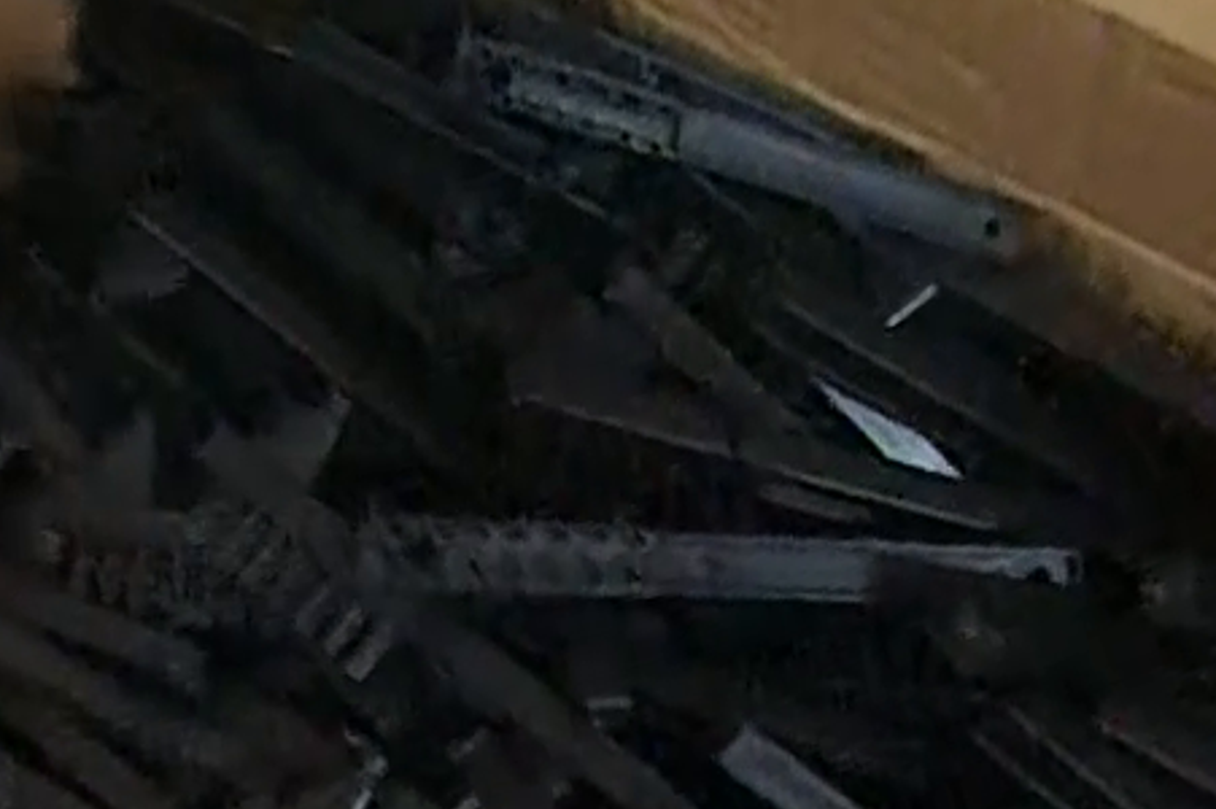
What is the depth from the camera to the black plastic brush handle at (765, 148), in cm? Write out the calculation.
Edges: (454, 62), (1024, 243)
Real size across the view ≈ 17.3 cm
Apparent size = √((1024 − 454)² + (243 − 62)²) = 598 px
Focal length ≈ 1560 px
Depth = focal length × real size / apparent size = 1560 × 17.3 / 598 = 45.1 cm
